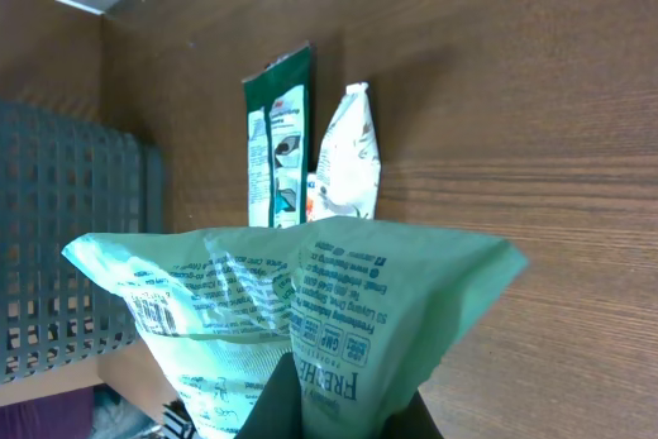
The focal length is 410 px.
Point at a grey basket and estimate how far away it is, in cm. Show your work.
Position in the image: (46, 241)
Opposite edges: (57, 114), (57, 366)
Apparent span = 366 - 114 = 252 px
Real span ≈ 35.5 cm
Depth = focal length · real span / apparent span = 410 · 35.5 / 252 = 57.8 cm
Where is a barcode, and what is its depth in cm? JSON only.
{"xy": [155, 314], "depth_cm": 11.6}
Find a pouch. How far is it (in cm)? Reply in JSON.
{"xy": [313, 297], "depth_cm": 7.8}
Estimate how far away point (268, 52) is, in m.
0.52
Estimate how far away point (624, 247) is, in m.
0.27
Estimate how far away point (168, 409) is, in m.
0.66
